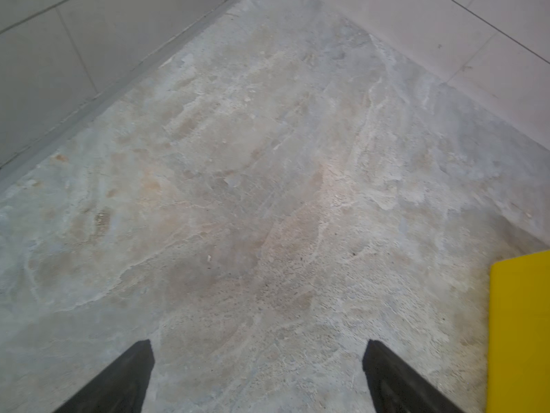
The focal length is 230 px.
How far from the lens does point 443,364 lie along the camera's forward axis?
215mm

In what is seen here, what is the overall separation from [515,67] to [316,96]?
308 mm

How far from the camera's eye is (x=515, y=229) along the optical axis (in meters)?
0.310

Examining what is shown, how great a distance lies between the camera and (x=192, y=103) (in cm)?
25.0

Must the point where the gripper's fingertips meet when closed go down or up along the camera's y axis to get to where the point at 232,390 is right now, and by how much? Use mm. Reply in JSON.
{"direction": "down", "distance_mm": 72}

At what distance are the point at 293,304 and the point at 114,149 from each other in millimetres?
209

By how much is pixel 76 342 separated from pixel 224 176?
164 mm

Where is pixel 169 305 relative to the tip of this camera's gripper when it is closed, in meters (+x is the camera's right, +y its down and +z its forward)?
(-0.076, 0.018, 0.081)

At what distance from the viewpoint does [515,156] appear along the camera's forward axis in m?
0.373

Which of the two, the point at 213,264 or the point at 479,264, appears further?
the point at 479,264

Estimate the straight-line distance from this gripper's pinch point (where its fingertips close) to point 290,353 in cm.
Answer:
10.9

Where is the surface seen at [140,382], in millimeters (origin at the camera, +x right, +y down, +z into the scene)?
(-47, 57, 76)

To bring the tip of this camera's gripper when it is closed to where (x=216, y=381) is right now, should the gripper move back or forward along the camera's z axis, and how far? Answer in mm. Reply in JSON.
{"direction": "forward", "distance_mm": 70}

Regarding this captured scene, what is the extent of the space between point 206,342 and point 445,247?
10.46 inches

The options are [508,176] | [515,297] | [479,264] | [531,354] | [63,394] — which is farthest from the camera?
[508,176]

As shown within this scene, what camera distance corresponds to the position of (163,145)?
0.222 meters

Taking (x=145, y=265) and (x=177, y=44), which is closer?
(x=145, y=265)

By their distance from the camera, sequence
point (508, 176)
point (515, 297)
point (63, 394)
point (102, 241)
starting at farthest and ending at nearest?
point (508, 176) > point (515, 297) > point (102, 241) > point (63, 394)

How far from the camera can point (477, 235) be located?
11.34 inches

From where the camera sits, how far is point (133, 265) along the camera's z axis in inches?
6.93

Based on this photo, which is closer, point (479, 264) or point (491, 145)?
point (479, 264)

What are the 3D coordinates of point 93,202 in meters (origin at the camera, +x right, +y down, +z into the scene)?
(-0.153, -0.003, 0.185)

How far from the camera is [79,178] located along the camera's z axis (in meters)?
0.190

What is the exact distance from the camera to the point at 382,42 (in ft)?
1.316

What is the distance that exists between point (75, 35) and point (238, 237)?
242 mm

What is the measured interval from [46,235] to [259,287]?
0.562ft

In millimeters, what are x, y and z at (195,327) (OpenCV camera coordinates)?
(-62, 87, 172)
